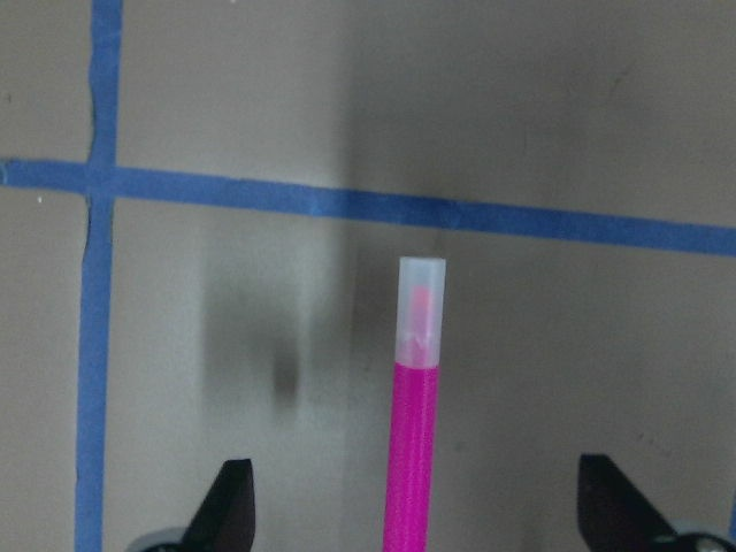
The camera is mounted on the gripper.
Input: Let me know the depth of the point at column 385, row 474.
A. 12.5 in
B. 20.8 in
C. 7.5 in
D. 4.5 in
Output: C
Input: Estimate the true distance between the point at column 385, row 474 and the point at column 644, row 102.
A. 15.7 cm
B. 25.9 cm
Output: A
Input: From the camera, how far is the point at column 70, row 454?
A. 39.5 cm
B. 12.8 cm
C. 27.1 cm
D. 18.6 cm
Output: D
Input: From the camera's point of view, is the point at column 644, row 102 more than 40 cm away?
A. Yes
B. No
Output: B
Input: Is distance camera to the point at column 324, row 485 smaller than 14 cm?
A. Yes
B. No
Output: B
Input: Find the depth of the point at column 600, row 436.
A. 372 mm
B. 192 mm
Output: B
